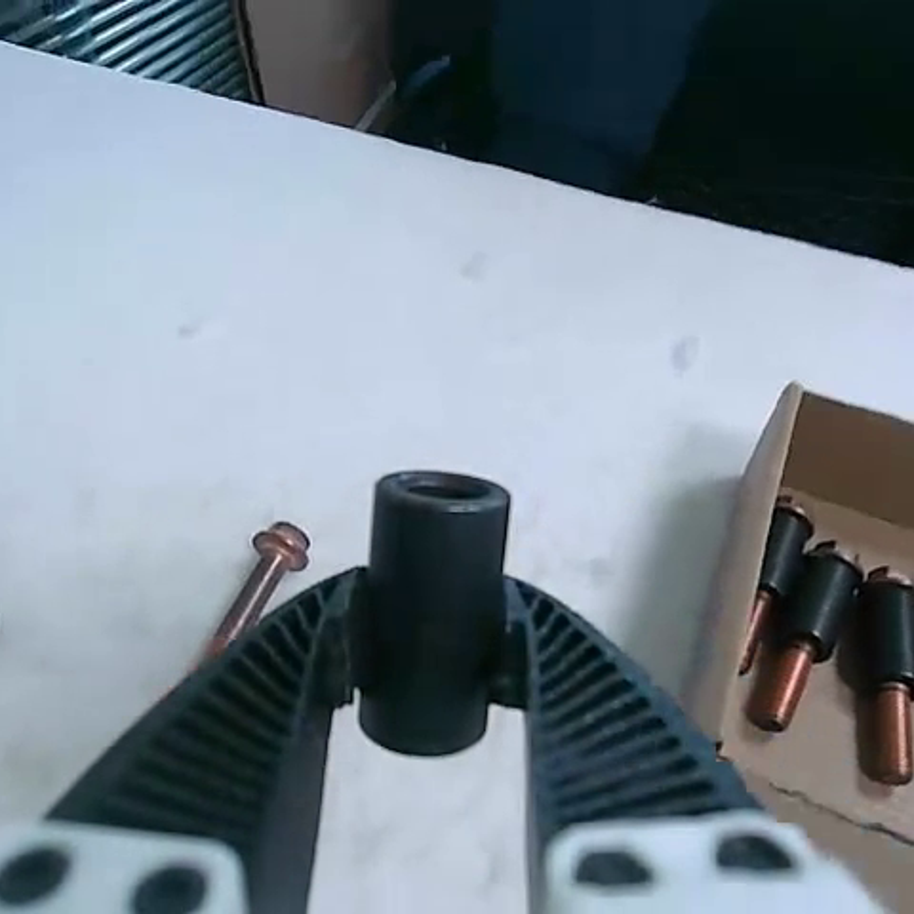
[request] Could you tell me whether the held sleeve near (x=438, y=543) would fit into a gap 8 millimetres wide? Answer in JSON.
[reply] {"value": false}
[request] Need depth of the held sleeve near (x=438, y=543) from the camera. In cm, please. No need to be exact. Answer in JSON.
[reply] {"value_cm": 12}
